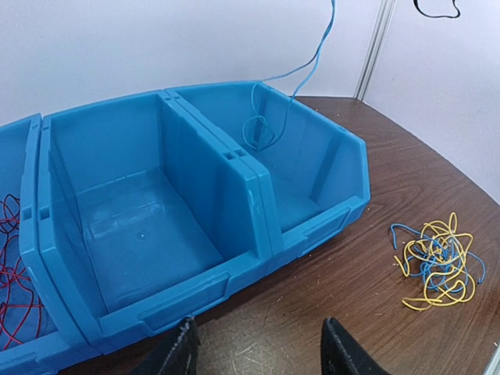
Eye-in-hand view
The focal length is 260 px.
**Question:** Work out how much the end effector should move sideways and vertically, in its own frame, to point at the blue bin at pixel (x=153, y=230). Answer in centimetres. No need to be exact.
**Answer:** To line the gripper up with the blue bin at pixel (x=153, y=230) in its own frame, it should move 12 cm to the left and 6 cm down.

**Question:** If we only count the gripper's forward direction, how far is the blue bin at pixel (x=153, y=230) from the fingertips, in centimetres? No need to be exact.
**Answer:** Looks like 17 cm.

